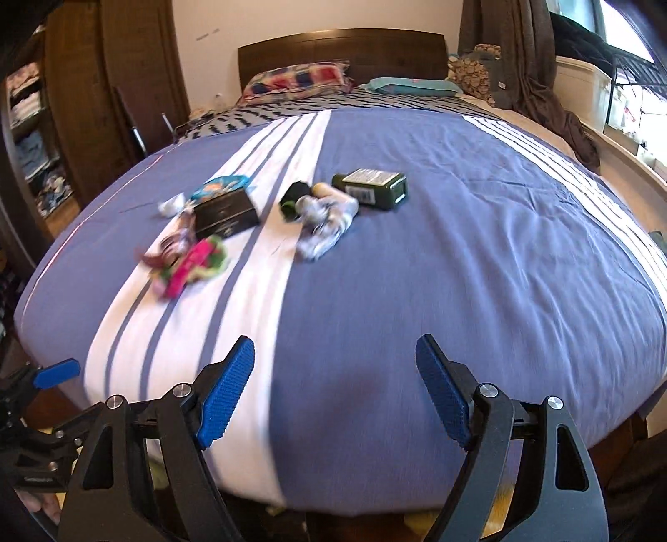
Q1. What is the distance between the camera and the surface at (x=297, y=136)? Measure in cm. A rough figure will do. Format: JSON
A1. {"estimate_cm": 51}

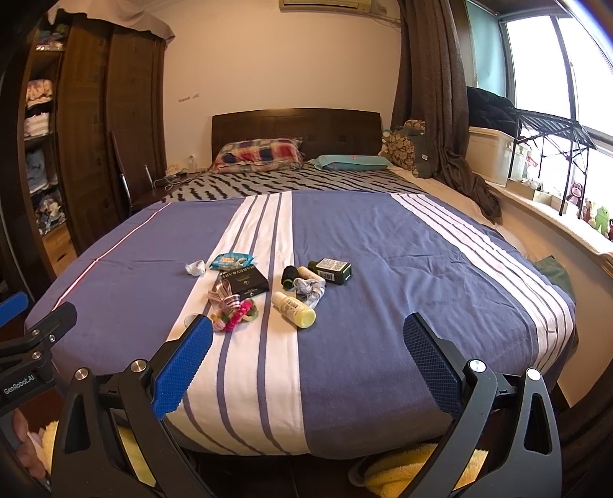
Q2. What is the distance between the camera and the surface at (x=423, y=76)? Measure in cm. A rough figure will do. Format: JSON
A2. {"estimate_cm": 118}

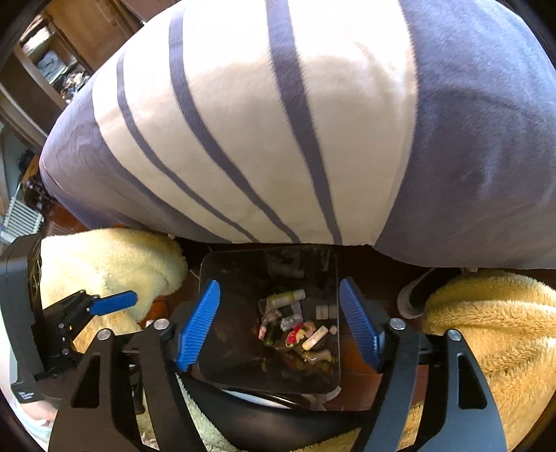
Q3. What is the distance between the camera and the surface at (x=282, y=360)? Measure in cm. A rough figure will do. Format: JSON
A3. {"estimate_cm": 40}

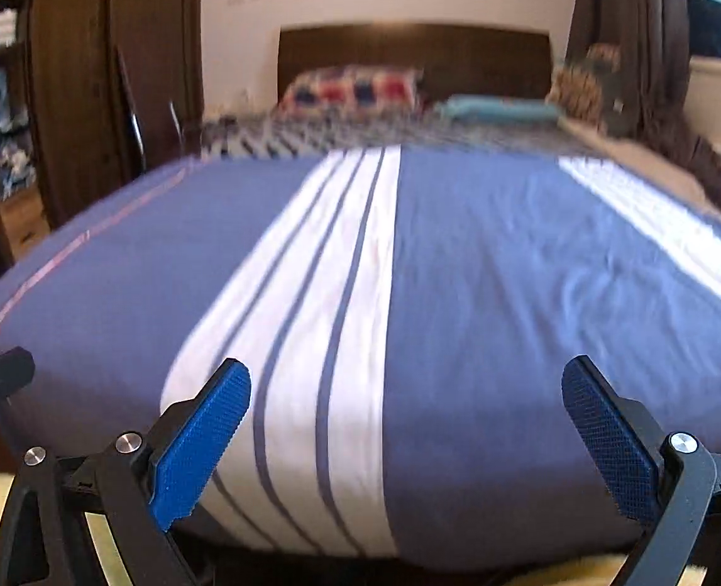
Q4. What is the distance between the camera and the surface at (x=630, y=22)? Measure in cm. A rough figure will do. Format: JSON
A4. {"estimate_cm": 99}

